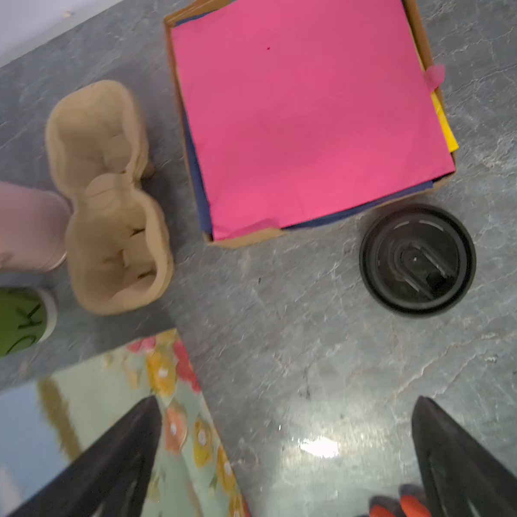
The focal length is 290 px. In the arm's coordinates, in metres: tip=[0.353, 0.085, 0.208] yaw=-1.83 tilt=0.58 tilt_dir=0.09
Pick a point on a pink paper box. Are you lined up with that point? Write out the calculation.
Pink paper box: at (305, 121)
Going straight down, the gripper lands at: (326, 320)
Error right in the image ~ -0.011 m
Error up in the image ~ 0.163 m
Image right, in the arm's axes = (cos(yaw), sin(yaw)) = (cos(-1.83), sin(-1.83)) = (-0.256, -0.967)
Image up, in the arm's axes = (-sin(yaw), cos(yaw)) = (0.967, -0.256)
Move = error right * image right + error up * image up = -0.011 * (-0.256, -0.967) + 0.163 * (0.967, -0.256) = (0.160, -0.031) m
New position = tip + move = (0.353, 0.085) + (0.160, -0.031) = (0.513, 0.054) m
Distance to move = sqrt(0.160**2 + (-0.031)**2) = 0.163 m
Lined up (within 0.02 m)? 0.163 >= 0.02, so no
